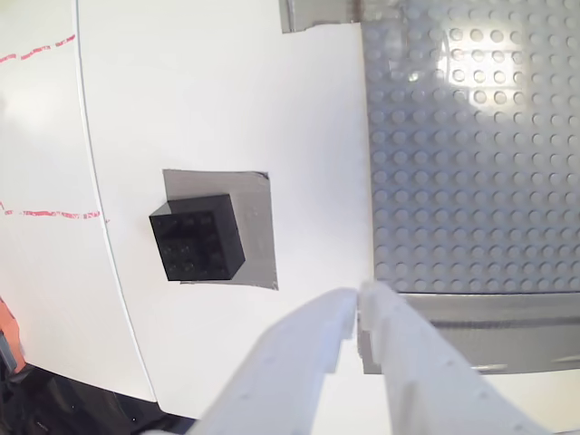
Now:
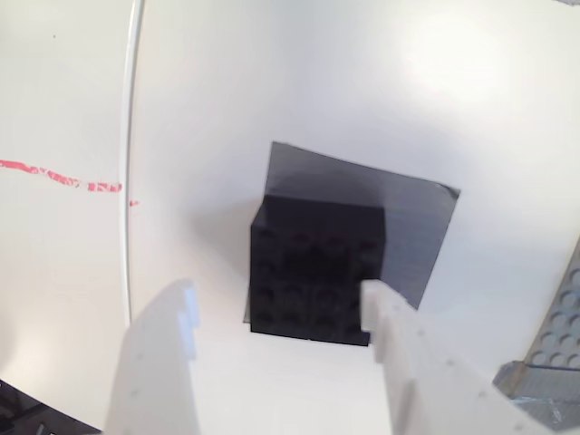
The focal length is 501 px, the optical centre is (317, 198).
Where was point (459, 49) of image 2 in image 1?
[240, 88]
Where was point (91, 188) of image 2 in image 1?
[85, 217]
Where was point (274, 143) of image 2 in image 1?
[163, 170]
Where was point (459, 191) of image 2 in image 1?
[266, 173]
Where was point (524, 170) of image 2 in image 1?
[305, 149]
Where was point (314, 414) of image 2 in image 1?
[244, 347]
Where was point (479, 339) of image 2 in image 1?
[328, 273]
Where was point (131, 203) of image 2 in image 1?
[106, 221]
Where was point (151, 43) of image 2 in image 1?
[94, 129]
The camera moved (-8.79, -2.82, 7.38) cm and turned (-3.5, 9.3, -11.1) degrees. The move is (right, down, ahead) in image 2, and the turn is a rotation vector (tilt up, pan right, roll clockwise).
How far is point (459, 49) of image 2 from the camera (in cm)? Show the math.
Match in image 1: (240, 88)
Lens distortion: too large to triangulate
Depth ~ 11.4 cm
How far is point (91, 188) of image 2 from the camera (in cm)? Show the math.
Match in image 1: (85, 217)
Lens distortion: too large to triangulate
Depth ~ 14.0 cm
